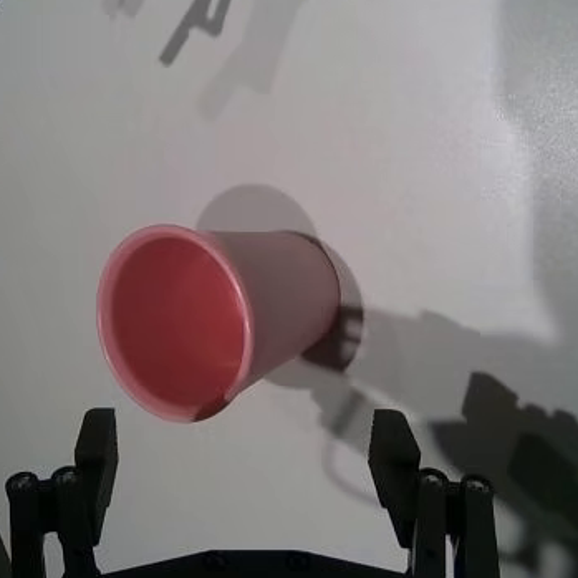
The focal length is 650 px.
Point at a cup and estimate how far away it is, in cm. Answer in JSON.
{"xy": [202, 310], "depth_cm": 27.6}
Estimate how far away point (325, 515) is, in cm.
28.8
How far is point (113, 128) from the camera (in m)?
0.344
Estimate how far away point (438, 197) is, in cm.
24.8
